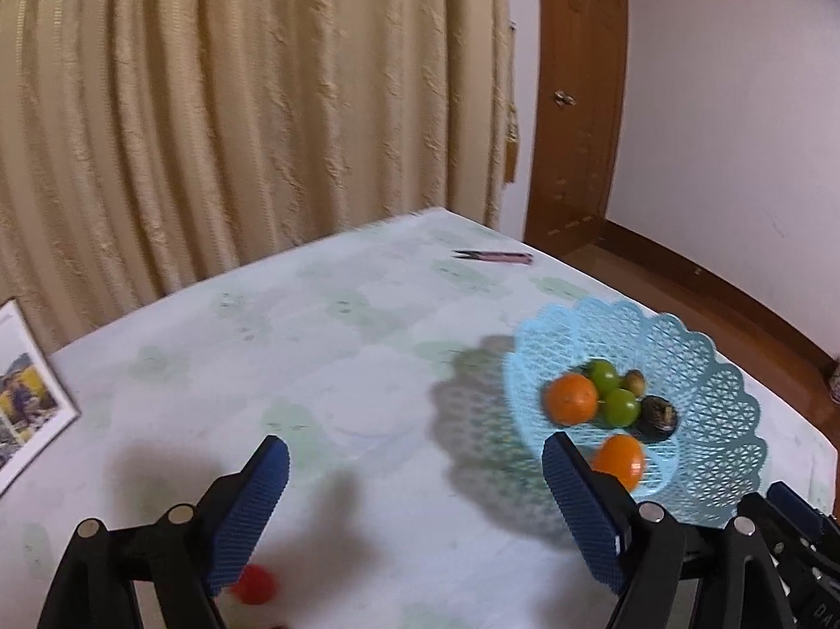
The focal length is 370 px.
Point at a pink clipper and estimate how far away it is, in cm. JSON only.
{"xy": [494, 256], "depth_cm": 46.2}
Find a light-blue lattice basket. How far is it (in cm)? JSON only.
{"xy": [717, 422], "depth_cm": 21.4}
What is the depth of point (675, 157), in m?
1.644
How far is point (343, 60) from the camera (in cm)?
68.5
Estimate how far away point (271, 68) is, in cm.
60.8
